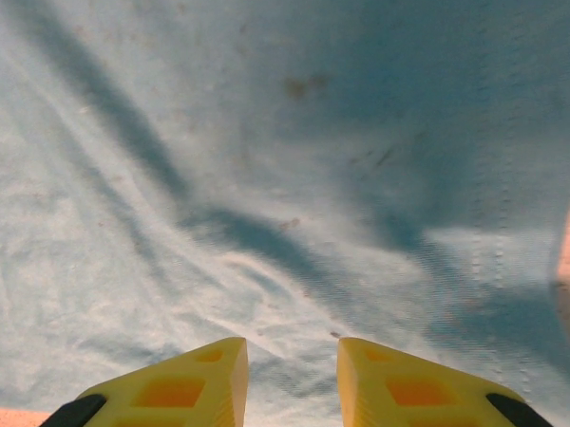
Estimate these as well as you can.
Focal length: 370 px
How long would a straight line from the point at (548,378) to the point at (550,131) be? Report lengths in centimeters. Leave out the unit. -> 8.8
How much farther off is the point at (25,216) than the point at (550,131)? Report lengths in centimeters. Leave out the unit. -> 5.9
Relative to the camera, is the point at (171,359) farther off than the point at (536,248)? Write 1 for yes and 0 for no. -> 0
